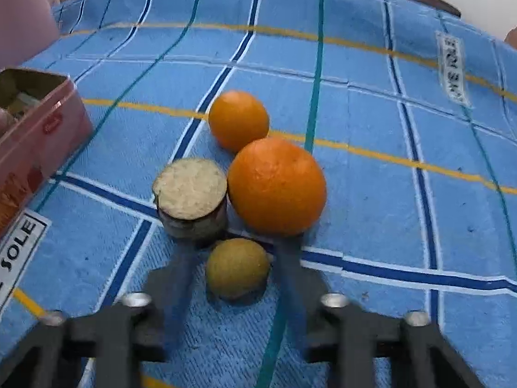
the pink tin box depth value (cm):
23
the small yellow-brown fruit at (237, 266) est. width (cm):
3
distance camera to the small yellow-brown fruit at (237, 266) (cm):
11
